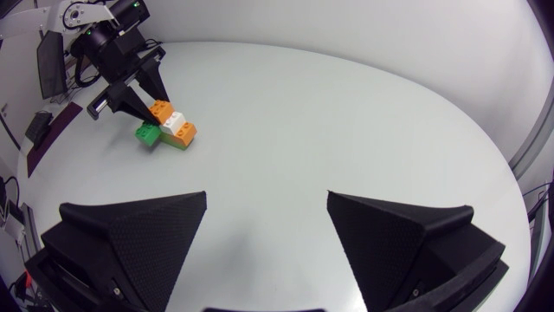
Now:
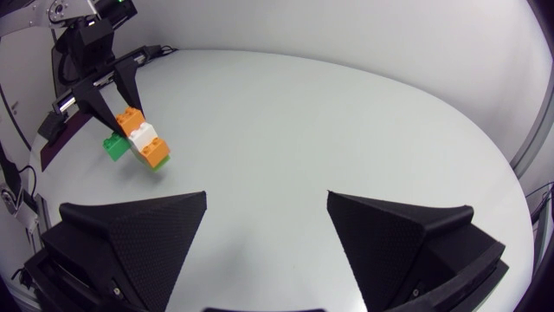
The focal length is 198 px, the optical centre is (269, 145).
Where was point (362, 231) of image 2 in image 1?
on the gripper
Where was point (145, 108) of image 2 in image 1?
hidden
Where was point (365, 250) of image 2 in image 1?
on the gripper
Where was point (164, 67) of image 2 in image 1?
hidden
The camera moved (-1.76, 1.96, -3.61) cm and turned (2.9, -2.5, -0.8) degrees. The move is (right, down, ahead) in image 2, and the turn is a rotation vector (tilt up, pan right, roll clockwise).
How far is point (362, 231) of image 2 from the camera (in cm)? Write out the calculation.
Same point in image 1: it moves with the camera, so can't triangulate
Estimated depth ≈ 7.2 cm
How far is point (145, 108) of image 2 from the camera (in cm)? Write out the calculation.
Same point in image 1: hidden, so can't triangulate
Estimated depth ≈ 47.3 cm
